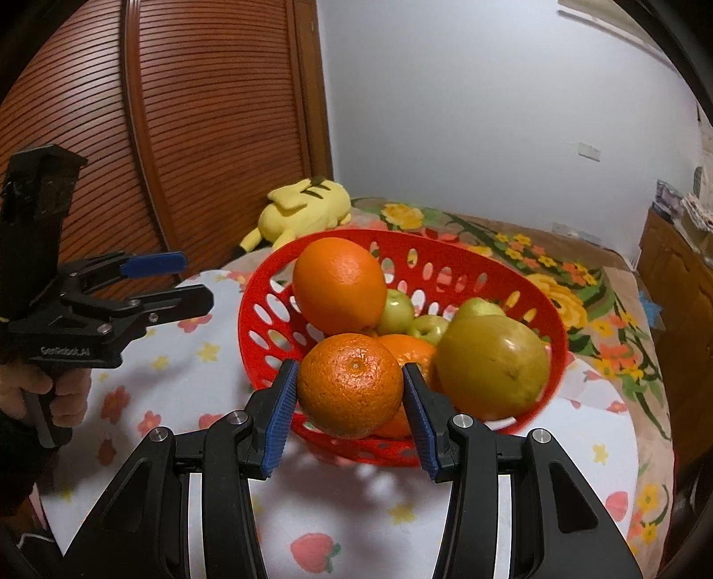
Q1. Determine whether the wooden slatted door at (178,112) or the yellow plush toy at (305,207) is closer to the camera.
A1. the wooden slatted door

Q2. Can you tell me whether the big yellow-green pear at (493,368) or the red perforated basket at (446,254) is closer to the camera?
A2. the big yellow-green pear

Q3. I wonder if the surface at (464,407) is further away from the camera than the surface at (354,182). (yes/no)
A3. no

